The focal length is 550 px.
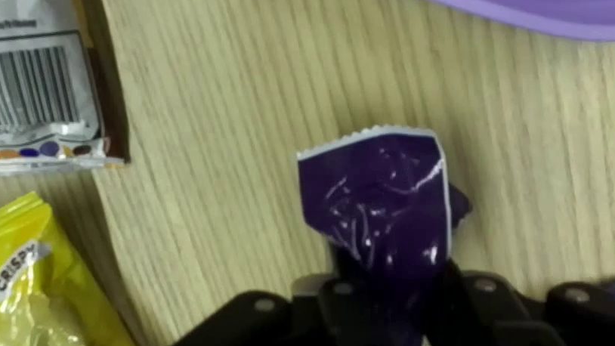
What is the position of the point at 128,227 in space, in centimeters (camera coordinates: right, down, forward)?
(-6.3, 1.9, 19.2)

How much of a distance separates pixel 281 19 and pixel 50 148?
85 mm

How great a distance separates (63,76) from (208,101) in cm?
4.4

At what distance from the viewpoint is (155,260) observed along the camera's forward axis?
0.636ft

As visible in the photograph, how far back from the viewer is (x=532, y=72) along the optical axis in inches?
6.76

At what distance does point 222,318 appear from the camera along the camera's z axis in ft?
0.371

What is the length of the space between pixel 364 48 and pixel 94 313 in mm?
126

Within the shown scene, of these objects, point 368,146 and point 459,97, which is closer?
point 368,146

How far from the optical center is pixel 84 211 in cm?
19.1

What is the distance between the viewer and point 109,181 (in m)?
0.188

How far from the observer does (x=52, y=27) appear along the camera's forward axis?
6.26 inches

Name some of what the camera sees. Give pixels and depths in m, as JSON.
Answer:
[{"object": "purple packet", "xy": [384, 196], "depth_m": 0.140}]

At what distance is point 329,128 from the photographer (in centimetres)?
17.9

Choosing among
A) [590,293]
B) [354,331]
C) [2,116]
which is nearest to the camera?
[354,331]

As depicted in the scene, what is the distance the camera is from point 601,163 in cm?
17.6

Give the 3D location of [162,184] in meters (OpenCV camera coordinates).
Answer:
(-0.050, 0.004, 0.187)

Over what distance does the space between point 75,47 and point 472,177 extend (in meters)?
0.129

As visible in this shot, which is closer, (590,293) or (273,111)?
(590,293)
